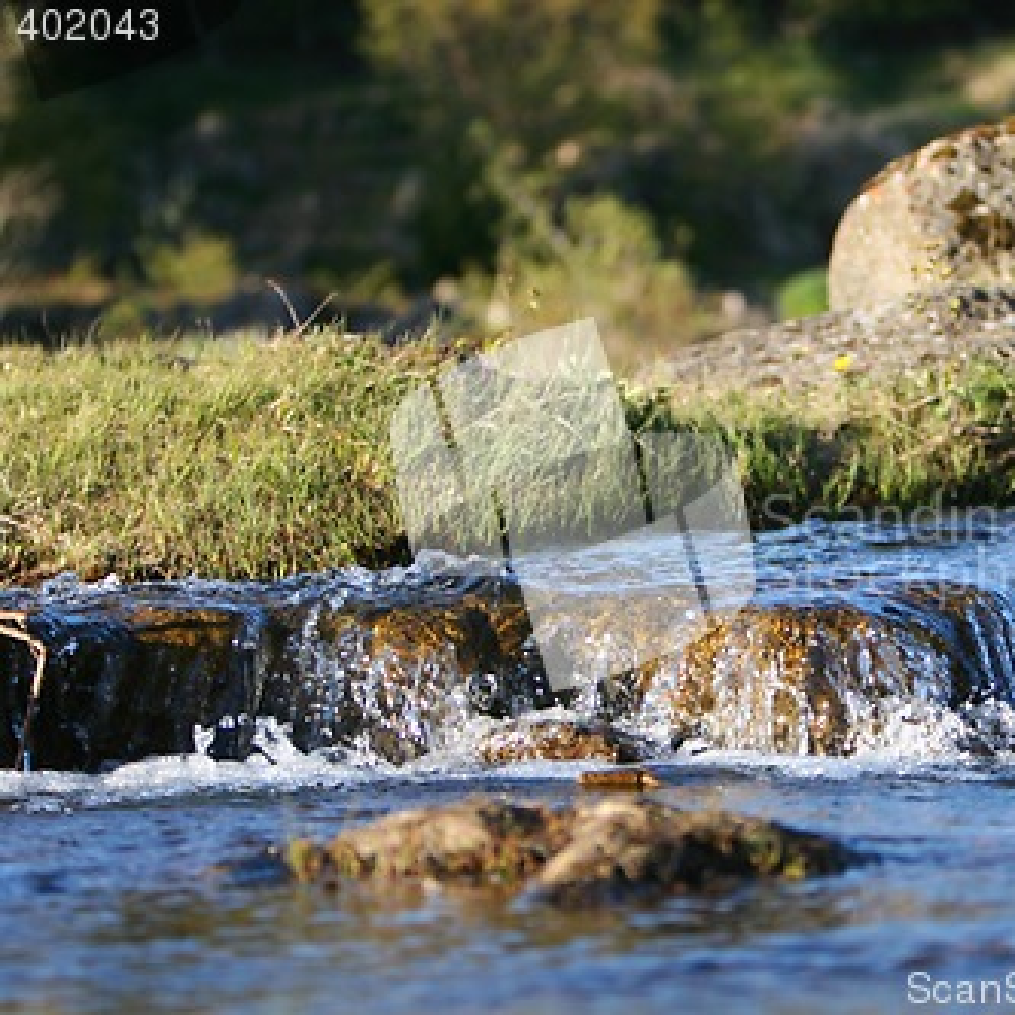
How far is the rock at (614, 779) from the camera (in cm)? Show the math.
Edge pixels: (577, 780), (660, 780)
True size ≈ 21.6 cm
Size in the image = 660 − 577 = 83 px
Focal length ≈ 5090 px
Depth = focal length × true size / size in the image = 5090 × 21.6 / 83 = 1324.6 cm
